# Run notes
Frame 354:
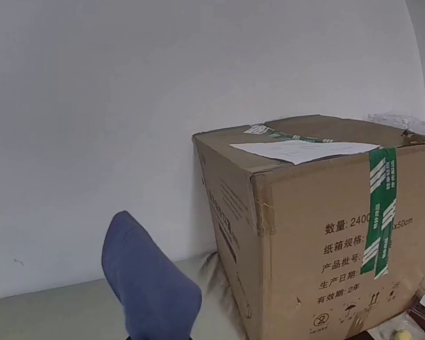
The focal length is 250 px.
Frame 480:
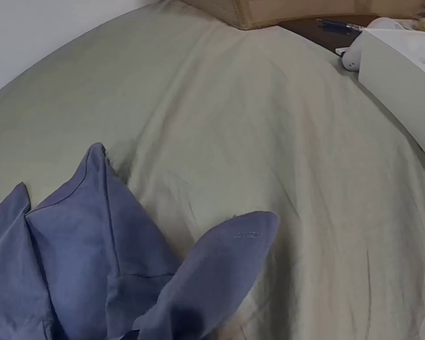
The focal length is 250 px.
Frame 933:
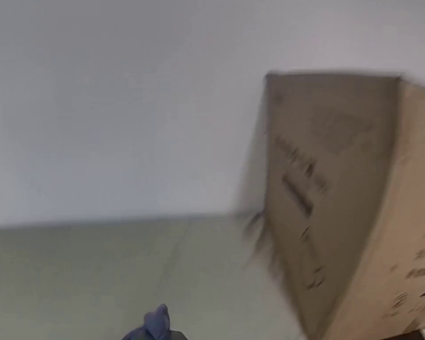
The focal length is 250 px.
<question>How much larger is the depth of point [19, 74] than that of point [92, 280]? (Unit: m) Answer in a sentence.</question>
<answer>Relative to the camera, point [19, 74] is deeper than point [92, 280] by 0.126 meters.</answer>
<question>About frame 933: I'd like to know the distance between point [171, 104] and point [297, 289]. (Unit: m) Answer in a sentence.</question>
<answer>Point [297, 289] lies at a distance from point [171, 104] of about 0.674 meters.</answer>
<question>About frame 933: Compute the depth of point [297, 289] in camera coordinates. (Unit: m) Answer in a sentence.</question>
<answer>Looking through the camera, point [297, 289] is about 0.539 meters away.</answer>
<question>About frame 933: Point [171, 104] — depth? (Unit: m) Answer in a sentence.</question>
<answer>The camera depth at point [171, 104] is 0.840 meters.</answer>
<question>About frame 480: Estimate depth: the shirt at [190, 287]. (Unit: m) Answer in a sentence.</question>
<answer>The camera is separated from the shirt at [190, 287] by 0.100 meters.</answer>
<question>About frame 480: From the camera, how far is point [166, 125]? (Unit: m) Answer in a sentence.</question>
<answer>The camera's distance to point [166, 125] comes out to 0.248 meters.</answer>
